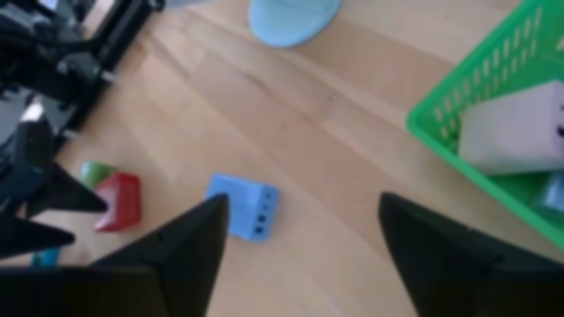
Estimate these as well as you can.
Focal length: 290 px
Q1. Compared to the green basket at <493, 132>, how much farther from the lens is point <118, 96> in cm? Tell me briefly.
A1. Along the optical axis, point <118, 96> is offset behind the green basket at <493, 132> by 26.1 centimetres.

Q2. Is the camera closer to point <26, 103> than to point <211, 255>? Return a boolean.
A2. false

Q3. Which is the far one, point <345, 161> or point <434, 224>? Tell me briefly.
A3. Of the two, point <345, 161> and point <434, 224>, the farther is point <345, 161>.

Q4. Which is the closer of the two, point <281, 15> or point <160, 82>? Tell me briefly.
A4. In the depth comparison of point <281, 15> and point <160, 82>, the closer one is point <281, 15>.

